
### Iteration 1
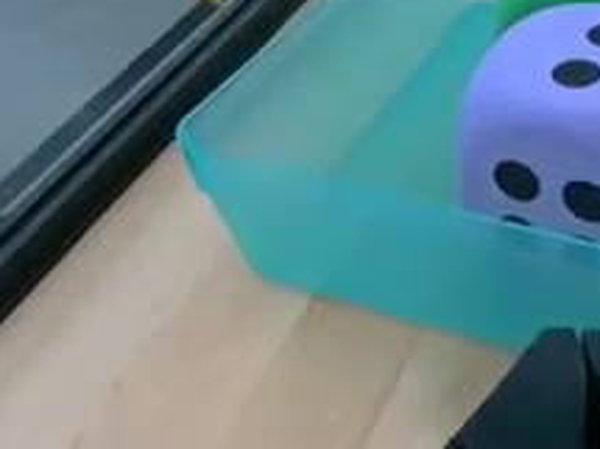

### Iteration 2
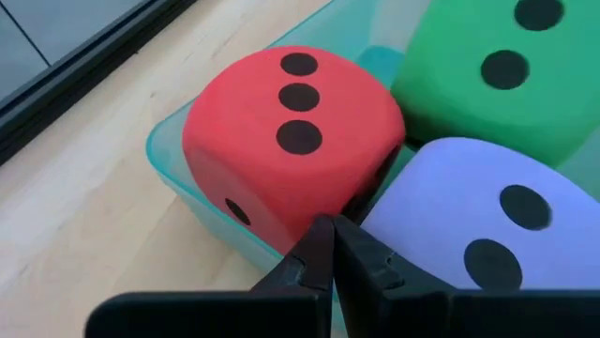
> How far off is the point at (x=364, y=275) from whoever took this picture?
That's 0.067 meters.
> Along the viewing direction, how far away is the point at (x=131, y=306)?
About 0.035 meters.
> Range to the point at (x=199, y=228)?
Its depth is about 0.177 meters.
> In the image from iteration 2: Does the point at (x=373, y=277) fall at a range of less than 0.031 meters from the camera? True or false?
false
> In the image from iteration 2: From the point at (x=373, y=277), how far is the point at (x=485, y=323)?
Roughly 0.029 meters in a straight line.
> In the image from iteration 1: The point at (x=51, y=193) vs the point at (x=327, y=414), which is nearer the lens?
The point at (x=327, y=414), by the look of it.
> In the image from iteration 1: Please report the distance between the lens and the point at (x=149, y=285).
Its depth is about 0.374 meters.
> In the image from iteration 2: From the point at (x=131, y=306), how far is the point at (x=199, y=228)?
Looks like 0.148 meters.
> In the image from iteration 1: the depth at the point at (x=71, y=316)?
The point at (x=71, y=316) sits about 0.370 meters away.
